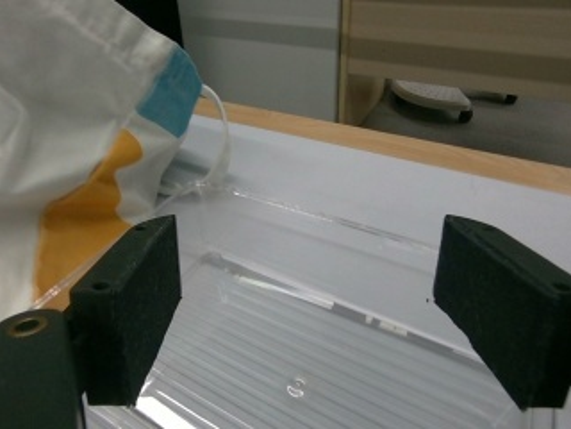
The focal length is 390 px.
[INFO] depth to the tray at column 325, row 304: 29.4 centimeters.
[INFO] viewer distance to the bag at column 31, row 170: 26.7 centimeters.
[INFO] est. distance pixel column 232, row 133 to the tray at column 325, row 304: 30.7 centimeters.
[INFO] the bag at column 31, row 170 ↔ pixel column 175, row 381 distance: 17.7 centimeters.
